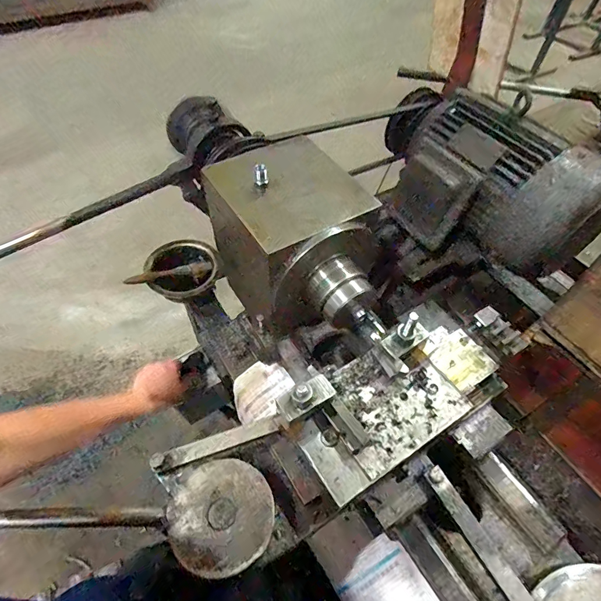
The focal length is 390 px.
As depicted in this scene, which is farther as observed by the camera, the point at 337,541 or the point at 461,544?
the point at 337,541

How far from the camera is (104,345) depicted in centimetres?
149.8

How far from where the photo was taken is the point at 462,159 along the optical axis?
1.872 ft

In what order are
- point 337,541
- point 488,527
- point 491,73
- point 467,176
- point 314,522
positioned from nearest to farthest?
point 314,522, point 488,527, point 337,541, point 467,176, point 491,73

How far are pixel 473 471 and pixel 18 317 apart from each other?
170.8cm

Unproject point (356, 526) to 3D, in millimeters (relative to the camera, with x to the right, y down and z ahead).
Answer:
(71, 287, 496)

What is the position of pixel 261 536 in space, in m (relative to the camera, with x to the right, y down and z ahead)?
(-0.036, 0.217, 0.360)

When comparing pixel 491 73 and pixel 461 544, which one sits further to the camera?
pixel 491 73

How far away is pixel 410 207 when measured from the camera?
0.607m

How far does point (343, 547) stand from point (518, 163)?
566 millimetres

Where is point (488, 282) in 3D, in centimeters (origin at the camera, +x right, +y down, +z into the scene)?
(28.6, -2.8, 59.6)

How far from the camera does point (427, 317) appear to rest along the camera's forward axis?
633 mm

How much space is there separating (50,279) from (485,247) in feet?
5.979

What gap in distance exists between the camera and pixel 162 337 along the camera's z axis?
152.2cm

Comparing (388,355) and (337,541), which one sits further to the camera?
(337,541)

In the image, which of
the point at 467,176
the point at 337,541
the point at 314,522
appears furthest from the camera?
the point at 467,176

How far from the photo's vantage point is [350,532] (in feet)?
1.621

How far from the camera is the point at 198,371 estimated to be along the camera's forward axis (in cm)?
68.2

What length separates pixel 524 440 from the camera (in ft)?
1.895

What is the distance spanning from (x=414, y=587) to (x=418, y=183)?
52.9 centimetres

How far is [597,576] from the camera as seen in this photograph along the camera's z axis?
0.369m

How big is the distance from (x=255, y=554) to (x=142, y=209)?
1.750 metres

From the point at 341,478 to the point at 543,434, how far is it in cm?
37.4
